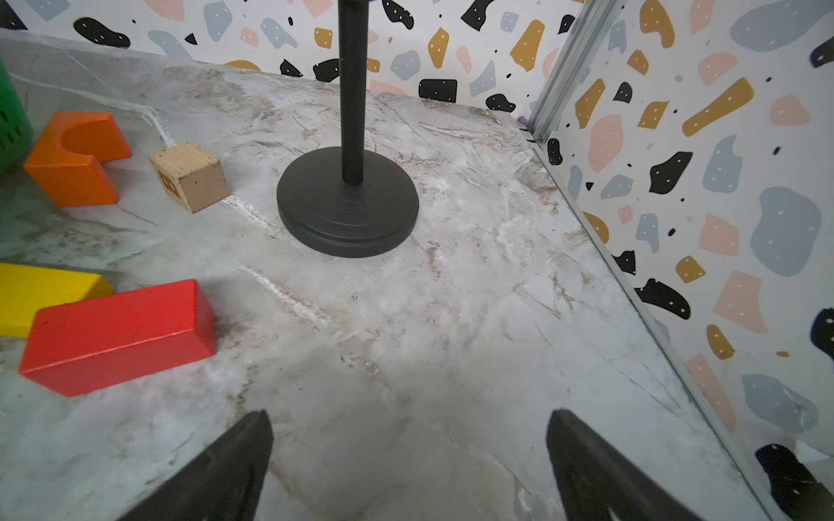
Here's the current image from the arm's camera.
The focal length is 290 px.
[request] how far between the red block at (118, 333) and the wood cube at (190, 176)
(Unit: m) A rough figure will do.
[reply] 0.11 m
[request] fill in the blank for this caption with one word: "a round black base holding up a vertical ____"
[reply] pole
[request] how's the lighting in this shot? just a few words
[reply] soft and fairly even
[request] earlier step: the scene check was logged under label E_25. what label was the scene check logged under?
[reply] the scene check was logged under E_25.
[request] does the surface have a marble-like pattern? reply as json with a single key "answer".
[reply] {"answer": "yes"}
